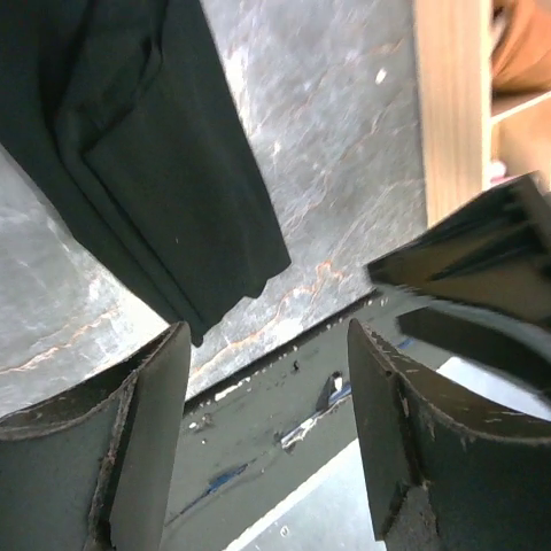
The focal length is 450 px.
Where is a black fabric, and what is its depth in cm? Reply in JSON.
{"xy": [107, 98], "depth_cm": 19.4}
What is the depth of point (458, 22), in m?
0.282
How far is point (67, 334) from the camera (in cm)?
21.0
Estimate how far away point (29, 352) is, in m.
0.201
